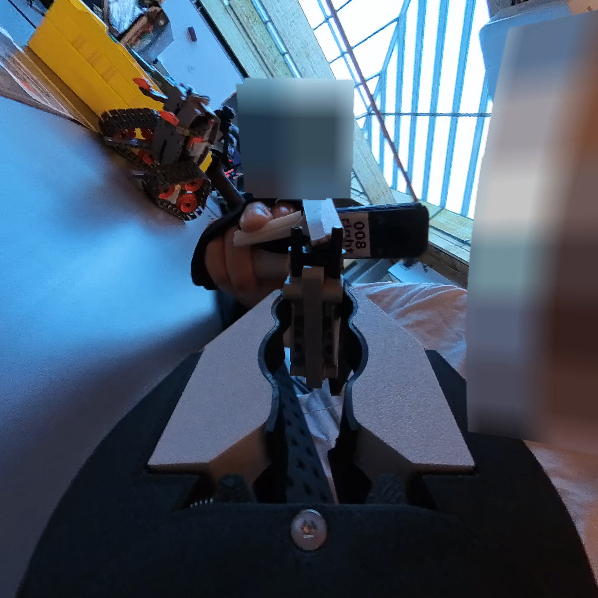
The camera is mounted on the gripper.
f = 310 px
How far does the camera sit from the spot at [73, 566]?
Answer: about 2 inches
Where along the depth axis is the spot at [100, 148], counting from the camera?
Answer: about 18 inches
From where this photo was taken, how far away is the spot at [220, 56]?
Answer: about 136 inches
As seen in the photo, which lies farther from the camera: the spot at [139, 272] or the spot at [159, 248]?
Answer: the spot at [159, 248]
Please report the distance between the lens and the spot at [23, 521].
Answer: about 4 inches
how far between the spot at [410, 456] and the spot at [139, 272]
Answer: about 12 inches
